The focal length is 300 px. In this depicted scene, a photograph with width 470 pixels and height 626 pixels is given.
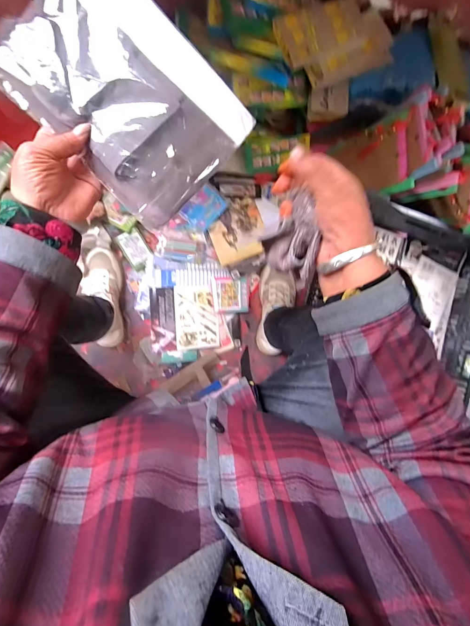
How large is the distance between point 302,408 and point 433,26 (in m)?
0.920

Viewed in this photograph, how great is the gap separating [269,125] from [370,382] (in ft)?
2.209

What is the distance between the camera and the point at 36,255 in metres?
0.265

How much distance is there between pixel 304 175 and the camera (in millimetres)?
268

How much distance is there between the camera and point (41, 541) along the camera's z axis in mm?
183

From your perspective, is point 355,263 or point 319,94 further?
point 319,94

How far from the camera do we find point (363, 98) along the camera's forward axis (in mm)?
688

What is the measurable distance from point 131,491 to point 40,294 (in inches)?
7.23

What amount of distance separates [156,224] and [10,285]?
0.142 meters

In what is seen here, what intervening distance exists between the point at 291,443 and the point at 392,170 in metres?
0.638

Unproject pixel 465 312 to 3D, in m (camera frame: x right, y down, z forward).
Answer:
(0.587, -0.007, 0.782)

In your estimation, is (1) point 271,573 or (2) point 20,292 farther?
(2) point 20,292

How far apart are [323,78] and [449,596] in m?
0.797

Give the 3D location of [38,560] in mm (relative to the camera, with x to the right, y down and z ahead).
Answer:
(-110, 137, 174)

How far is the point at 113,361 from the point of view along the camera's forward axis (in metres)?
0.766

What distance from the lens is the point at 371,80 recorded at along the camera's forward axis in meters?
0.677

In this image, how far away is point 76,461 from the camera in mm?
243

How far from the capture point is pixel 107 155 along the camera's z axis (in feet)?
0.944

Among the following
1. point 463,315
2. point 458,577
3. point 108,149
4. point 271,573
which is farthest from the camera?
point 463,315

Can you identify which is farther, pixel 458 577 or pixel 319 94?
pixel 319 94

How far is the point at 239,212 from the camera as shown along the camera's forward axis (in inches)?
30.11

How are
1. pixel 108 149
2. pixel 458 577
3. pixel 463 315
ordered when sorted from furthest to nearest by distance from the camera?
pixel 463 315 > pixel 108 149 > pixel 458 577

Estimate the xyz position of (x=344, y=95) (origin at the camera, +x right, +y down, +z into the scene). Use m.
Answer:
(0.255, -0.514, 0.680)
